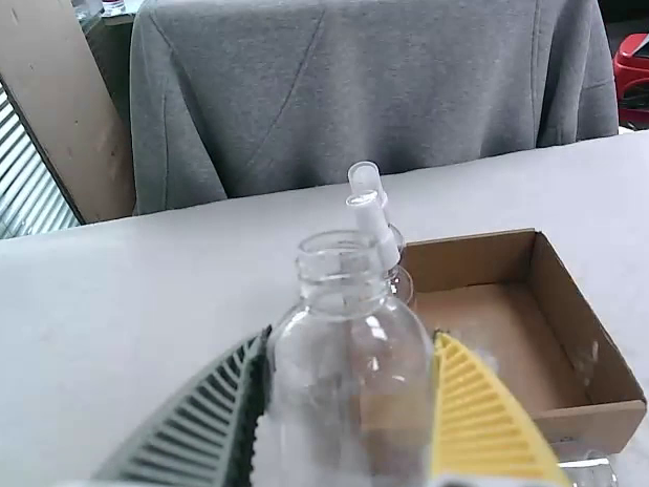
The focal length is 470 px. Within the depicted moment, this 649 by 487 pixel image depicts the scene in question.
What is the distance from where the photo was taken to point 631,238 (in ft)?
1.367

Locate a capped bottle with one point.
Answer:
(381, 239)

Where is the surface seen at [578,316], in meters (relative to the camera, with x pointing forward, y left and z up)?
(0.322, -0.172, -0.049)

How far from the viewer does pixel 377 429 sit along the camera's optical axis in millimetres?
107

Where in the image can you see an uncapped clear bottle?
[350, 386]

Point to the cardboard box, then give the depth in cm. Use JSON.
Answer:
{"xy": [562, 305], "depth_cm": 34.1}

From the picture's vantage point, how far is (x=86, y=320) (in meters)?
0.438

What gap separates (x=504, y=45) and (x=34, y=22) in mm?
860

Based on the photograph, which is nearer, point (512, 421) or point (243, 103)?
point (512, 421)

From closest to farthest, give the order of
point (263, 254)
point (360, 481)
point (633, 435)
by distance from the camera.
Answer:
point (360, 481), point (633, 435), point (263, 254)

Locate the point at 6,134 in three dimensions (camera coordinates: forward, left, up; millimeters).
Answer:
(851, 569, 194)

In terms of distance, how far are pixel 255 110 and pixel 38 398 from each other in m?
0.332

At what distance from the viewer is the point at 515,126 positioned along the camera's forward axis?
0.549 m

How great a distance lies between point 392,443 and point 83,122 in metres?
1.163

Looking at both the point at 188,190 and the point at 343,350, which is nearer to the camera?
the point at 343,350

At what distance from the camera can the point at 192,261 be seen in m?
0.483

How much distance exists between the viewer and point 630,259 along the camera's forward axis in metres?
0.398

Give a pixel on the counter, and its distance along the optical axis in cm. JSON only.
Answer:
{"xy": [115, 305], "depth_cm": 44.8}

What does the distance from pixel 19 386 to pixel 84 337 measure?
0.060 metres

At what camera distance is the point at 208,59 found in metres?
0.473

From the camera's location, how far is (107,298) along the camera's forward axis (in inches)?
18.00
